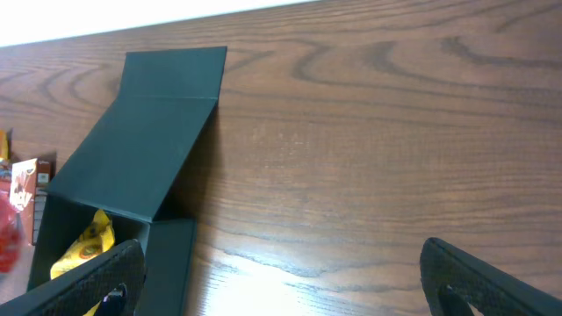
[request] Would the snack bag at pixel column 94, row 241 be cut away before the middle if you cropped the photo bit by bit from its left side?
1: no
2: yes
[reply] 2
[request] If the image were flipped top to bottom before planning, on which side, left or right, would the snack bag at pixel column 94, row 241 appear?
1: left
2: right
[reply] 1
